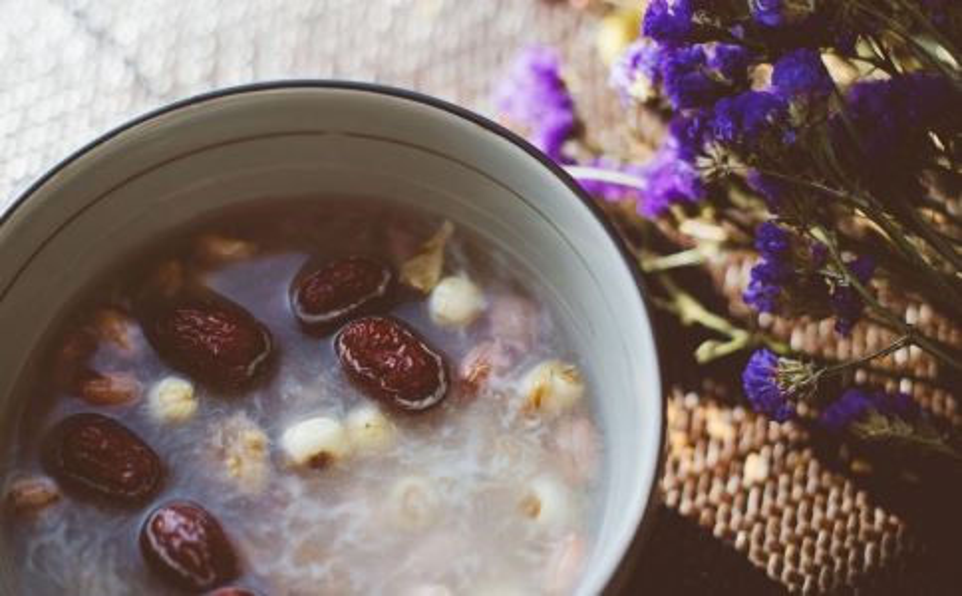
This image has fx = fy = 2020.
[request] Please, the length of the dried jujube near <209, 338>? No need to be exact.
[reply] 3 cm.
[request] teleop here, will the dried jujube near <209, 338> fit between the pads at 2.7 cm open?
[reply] Yep.
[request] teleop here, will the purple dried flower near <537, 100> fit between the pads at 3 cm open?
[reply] Yep.
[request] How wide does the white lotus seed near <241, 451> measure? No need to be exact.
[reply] 1 cm.
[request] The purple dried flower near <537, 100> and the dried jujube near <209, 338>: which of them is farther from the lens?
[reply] The purple dried flower.
